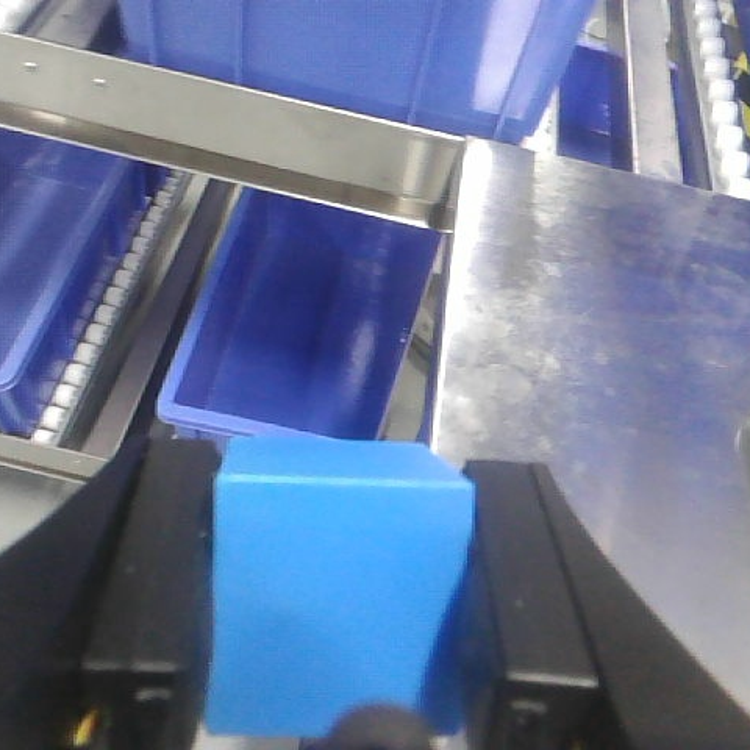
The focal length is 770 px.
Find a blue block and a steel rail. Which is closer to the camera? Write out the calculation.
Blue block: pixel (338, 586), depth ≈ 9.9 cm
Steel rail: pixel (155, 110), depth ≈ 53.7 cm
Comparison: 9.9 < 53.7
Closer: blue block
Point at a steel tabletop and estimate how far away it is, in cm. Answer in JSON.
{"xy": [607, 313], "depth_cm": 43.4}
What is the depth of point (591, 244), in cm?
47.0
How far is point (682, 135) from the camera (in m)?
0.586
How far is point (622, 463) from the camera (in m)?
0.371
